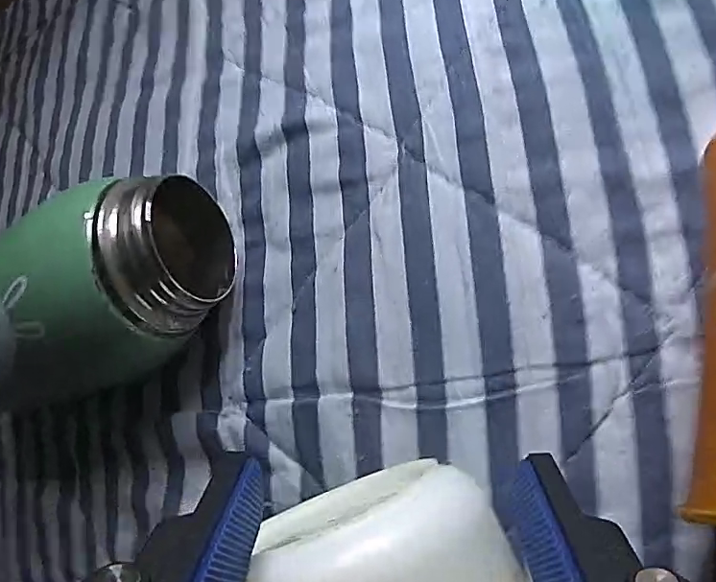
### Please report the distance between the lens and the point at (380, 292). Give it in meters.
Looks like 0.192 meters.

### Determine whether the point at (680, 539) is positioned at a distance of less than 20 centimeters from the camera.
yes

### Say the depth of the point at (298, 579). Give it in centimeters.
Close to 10.1 centimeters.

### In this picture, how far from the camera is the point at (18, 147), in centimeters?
The depth is 33.4 centimeters.

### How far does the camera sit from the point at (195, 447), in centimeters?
It's 21.6 centimeters away.

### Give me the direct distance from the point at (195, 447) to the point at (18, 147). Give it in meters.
They're about 0.251 meters apart.

